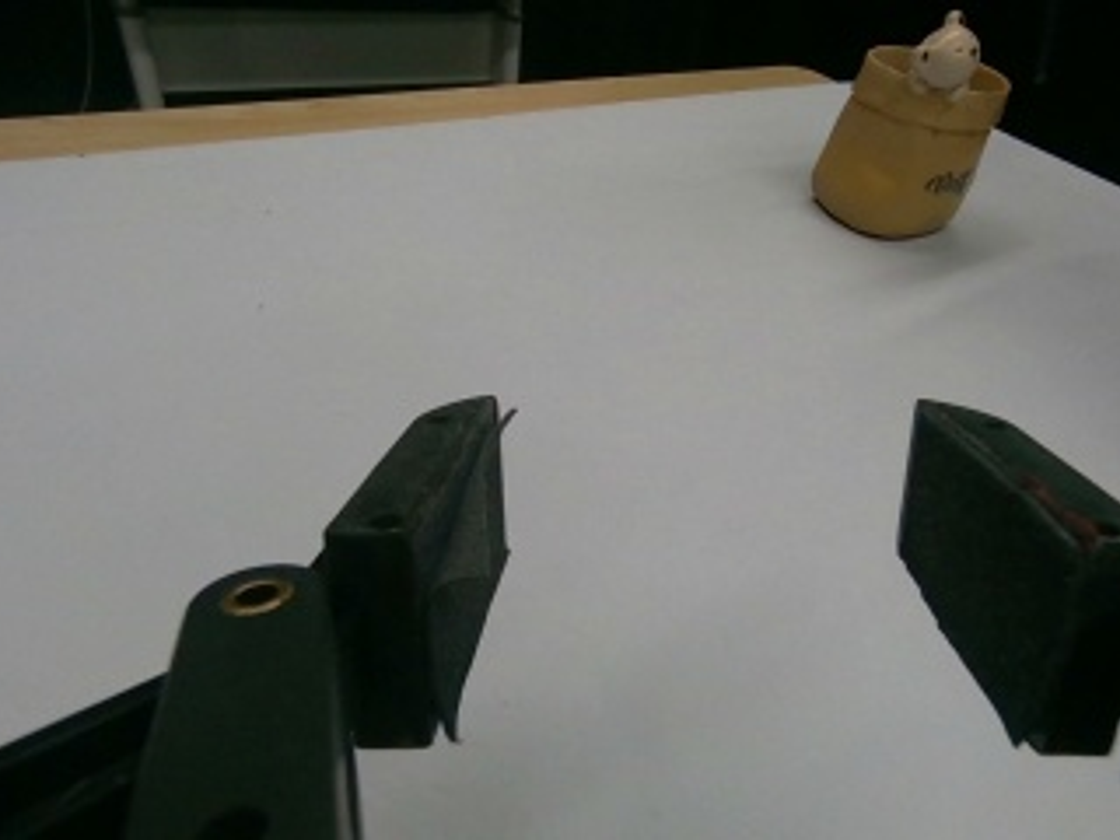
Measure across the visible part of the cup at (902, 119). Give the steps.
Actual size ≈ 7.3 cm
Opposite edges: (850, 95), (980, 156)
Apparent size = sqrt((980 - 850)^2 + (156 - 95)^2) = 144 px
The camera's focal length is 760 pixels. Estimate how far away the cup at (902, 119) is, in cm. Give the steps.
Depth = focal length * actual size / apparent size = 760 * 7.3 / 144 = 38.5 cm
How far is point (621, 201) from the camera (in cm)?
39.1
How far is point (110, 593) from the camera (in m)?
0.18
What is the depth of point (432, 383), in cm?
26.1
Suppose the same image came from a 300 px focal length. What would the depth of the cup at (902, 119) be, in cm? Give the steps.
Depth = focal length * actual size / apparent size = 300 * 7.3 / 144 = 15.2 cm
